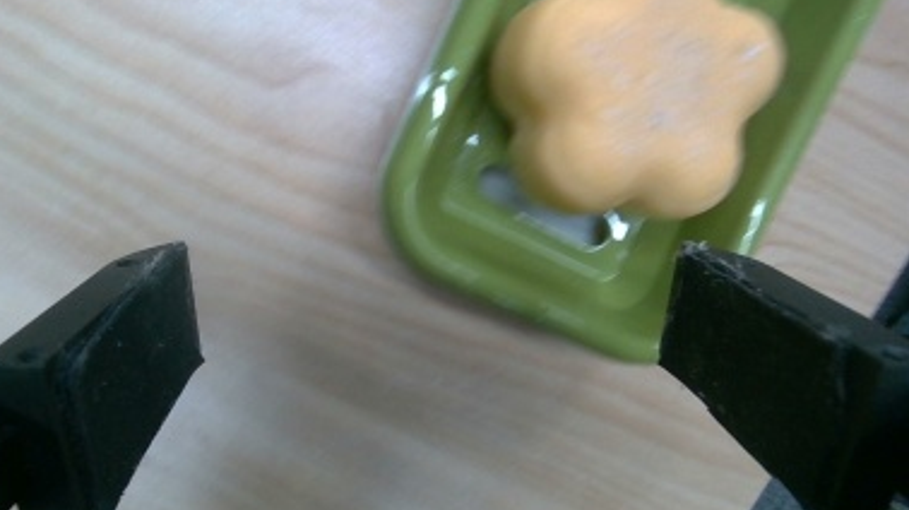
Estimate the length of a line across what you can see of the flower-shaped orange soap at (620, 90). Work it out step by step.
Real span ≈ 6.6 cm
Edge pixels: (494, 90), (773, 90)
Span in pixels = 773 - 494 = 279 px
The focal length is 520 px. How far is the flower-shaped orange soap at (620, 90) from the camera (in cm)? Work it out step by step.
Distance from the camera = focal length × real span / span in pixels = 520 × 6.6 / 279 = 12.3 cm
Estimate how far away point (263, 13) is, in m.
0.14
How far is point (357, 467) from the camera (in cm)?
16.3
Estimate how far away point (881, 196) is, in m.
0.18
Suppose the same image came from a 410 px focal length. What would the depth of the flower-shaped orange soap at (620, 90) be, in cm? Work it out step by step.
Distance from the camera = focal length × real span / span in pixels = 410 × 6.6 / 279 = 9.7 cm
